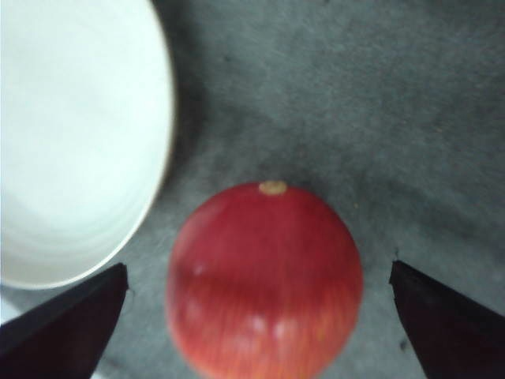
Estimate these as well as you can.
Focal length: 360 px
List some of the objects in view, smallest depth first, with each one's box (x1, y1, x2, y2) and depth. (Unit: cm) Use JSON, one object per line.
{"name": "red apple", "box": [166, 182, 363, 379], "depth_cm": 10.5}
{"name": "white bowl", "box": [1, 0, 174, 289], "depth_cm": 21.0}

